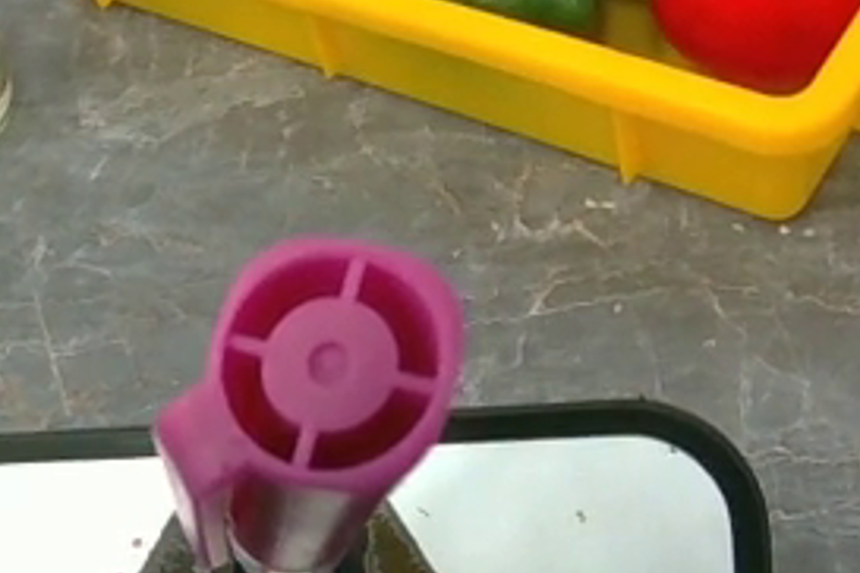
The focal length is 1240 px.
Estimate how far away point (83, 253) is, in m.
0.46
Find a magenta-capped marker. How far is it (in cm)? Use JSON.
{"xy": [322, 398], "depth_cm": 6.8}
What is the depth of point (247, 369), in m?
0.07
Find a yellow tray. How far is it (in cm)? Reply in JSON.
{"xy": [622, 105], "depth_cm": 34.9}
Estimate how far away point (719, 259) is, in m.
0.37
